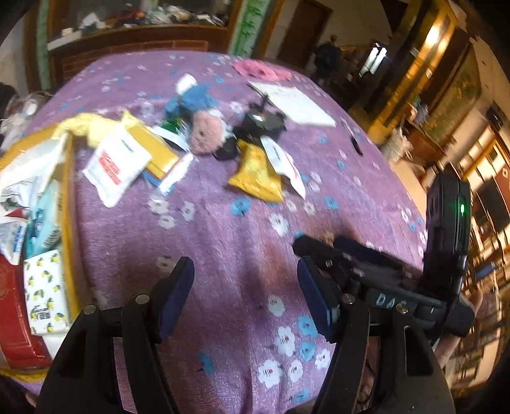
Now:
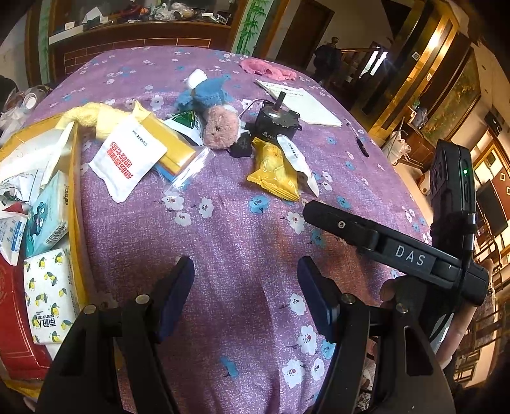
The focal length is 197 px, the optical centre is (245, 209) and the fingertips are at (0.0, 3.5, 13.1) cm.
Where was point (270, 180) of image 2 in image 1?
[252, 183]
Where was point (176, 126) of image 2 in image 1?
[162, 133]
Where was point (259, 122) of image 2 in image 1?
[245, 125]
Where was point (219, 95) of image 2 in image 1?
[204, 101]
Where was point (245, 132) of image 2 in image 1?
[230, 136]
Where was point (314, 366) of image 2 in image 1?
[291, 368]
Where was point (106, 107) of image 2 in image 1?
[98, 117]
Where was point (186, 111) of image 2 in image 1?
[173, 118]
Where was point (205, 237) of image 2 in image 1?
[186, 238]
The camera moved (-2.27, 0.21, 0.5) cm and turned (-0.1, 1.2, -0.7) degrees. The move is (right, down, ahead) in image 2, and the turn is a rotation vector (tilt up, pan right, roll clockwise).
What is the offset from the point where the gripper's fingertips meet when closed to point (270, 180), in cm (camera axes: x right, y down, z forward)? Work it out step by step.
Same point in image 1: (252, 183)
Lens distortion: small
Without the rotation = (252, 183) rotated by (0.1, -1.2, 0.7) degrees = (248, 183)
Shift in x = 248 - 270 = -22 px
Pixels from centre = 248 - 245 = 3 px
Depth = (focal length * move right - pixels from centre * move ahead) / shift = (197 * (-2.27) - 3 * 0.5) / (-22) = (-447.19 - 1.5) / (-22) = -448.69 / (-22) = 20.4 cm
Right of the camera = (x - centre x) * depth / focal length = (270 - 245) * 20.4 / 197 = 2.6 cm
Down from the camera = (y - centre y) * depth / focal length = (180 - 209) * 20.4 / 197 = -3.0 cm
From the fingertips = (right, down, depth) - fingertips = (2.6, -3.0, 20.4) - (0.0, 3.5, 13.1) = (2.6, -6.5, 7.3) cm
Is that point where the fingertips would close? no
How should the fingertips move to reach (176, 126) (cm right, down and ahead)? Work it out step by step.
Same point in image 1: (162, 133)
Lens distortion: too large to triangulate
Depth ≈ 20.4 cm
Right of the camera ≈ -8.1 cm
Down from the camera ≈ -9.6 cm
From the fingertips = (right, down, depth) - fingertips = (-8.1, -9.6, 20.4) - (0.0, 3.5, 13.1) = (-8.1, -13.1, 7.3) cm
Is that point where the fingertips would close? no
